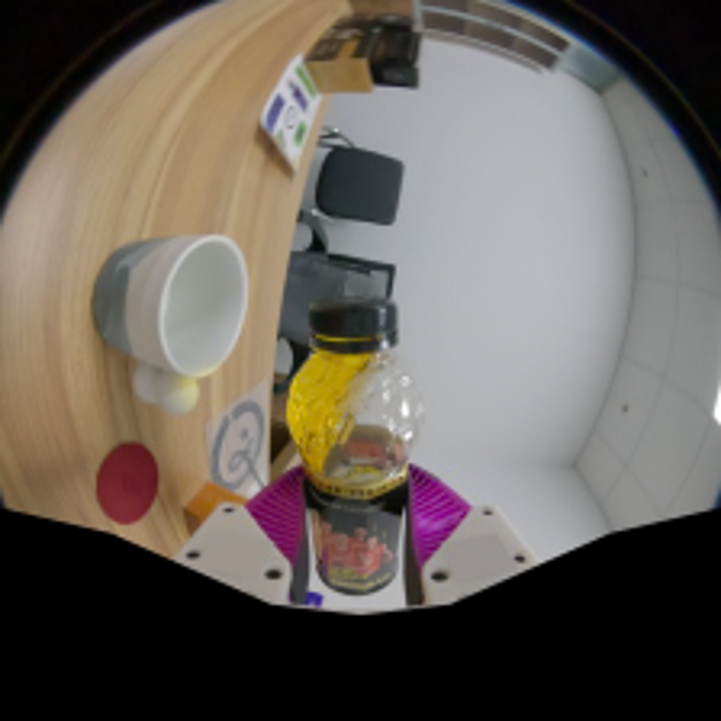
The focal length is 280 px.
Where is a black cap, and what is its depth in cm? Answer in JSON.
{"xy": [346, 323], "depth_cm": 9.6}
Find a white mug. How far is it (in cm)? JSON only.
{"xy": [178, 307], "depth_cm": 18.5}
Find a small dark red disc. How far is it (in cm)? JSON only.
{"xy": [140, 477], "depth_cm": 18.3}
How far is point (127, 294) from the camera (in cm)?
11.2
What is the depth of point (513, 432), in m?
1.635
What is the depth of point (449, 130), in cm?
119.6
